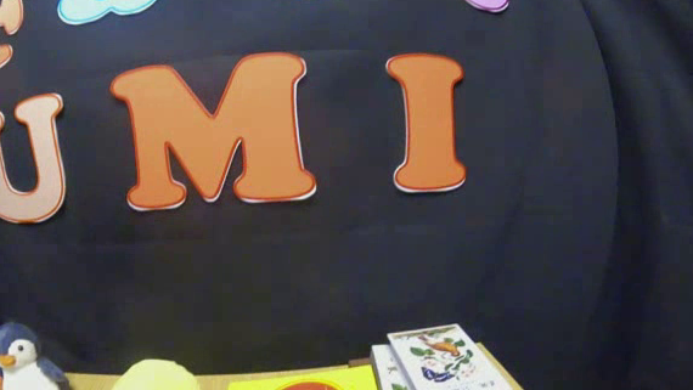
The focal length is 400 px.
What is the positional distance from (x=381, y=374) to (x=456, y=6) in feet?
2.652

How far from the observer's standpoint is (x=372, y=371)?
618 mm

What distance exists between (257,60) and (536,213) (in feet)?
2.186

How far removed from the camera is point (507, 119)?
77.8cm

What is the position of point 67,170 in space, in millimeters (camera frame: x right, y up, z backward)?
(-549, 75, -661)

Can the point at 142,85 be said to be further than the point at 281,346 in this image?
No

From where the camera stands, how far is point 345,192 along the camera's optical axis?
74.2 cm

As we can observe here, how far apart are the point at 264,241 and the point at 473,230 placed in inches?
16.73

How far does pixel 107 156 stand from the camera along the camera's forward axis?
0.668m

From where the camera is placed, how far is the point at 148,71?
652 mm

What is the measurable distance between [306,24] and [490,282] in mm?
688

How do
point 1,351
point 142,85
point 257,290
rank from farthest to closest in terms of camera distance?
point 257,290 → point 142,85 → point 1,351

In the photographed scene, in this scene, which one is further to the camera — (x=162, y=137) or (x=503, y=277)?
(x=503, y=277)

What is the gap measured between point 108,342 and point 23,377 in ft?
0.920

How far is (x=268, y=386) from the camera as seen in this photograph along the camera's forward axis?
579 mm

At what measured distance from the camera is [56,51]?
0.619 meters

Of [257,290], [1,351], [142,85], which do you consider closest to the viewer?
[1,351]

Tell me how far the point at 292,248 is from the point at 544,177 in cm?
57.9

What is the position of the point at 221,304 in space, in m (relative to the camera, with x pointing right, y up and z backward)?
(-0.242, -0.251, -0.738)

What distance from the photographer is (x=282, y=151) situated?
711mm

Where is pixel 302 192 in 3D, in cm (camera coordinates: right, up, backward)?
(-8.0, 0.5, -72.7)

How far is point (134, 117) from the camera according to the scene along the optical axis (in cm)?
66.2
